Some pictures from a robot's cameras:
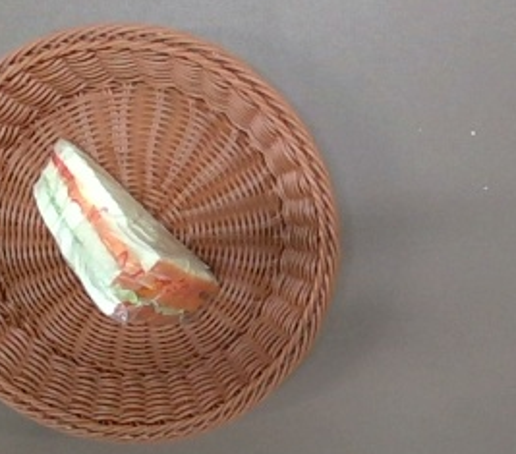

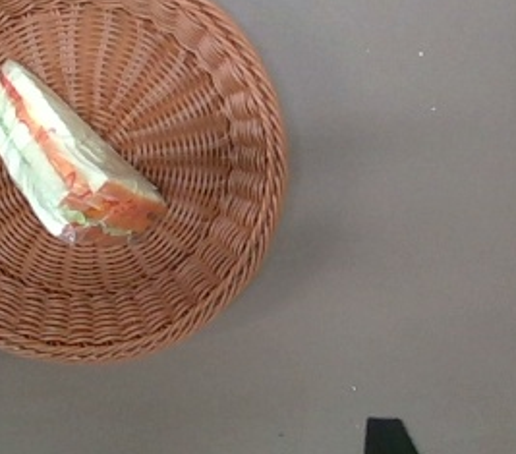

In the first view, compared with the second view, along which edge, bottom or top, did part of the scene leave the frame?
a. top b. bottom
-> b. bottom
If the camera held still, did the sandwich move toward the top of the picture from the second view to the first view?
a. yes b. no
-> b. no
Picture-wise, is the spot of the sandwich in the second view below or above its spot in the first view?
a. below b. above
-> b. above
